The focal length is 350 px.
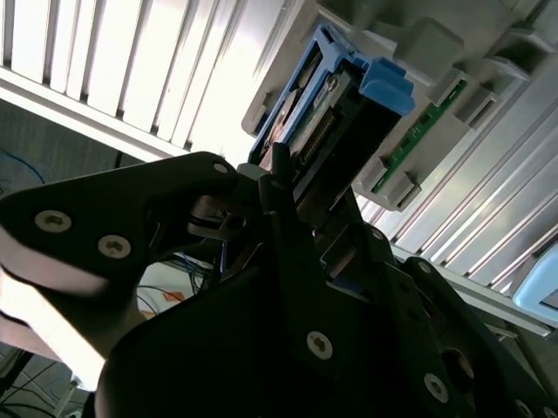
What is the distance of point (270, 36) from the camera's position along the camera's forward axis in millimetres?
326

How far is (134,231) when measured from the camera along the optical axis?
0.077 meters

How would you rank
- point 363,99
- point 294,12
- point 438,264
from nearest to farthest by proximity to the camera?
point 363,99 < point 294,12 < point 438,264

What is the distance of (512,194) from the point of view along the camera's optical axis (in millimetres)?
395

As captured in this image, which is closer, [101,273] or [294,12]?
[101,273]

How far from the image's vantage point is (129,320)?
0.070m

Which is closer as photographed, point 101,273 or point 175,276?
point 101,273

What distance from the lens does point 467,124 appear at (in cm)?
32.7

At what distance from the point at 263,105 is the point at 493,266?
36.2cm

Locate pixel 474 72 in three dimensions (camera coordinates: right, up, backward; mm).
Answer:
(185, 126, -321)

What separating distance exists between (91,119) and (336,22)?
0.939ft

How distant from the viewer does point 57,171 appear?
1396 millimetres

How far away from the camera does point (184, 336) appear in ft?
0.210

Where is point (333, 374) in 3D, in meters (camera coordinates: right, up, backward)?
(0.010, -0.031, -0.063)

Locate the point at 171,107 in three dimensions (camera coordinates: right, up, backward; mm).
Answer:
(-114, 107, -368)

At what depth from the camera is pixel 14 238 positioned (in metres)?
0.064

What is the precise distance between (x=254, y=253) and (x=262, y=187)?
0.024m

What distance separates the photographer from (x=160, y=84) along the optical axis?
356 millimetres

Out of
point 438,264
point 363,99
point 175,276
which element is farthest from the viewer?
point 175,276

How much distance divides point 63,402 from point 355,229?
253.9 cm

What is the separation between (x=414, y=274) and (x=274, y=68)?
0.272m

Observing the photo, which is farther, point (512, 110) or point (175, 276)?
point (175, 276)

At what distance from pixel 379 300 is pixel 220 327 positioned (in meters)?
0.046
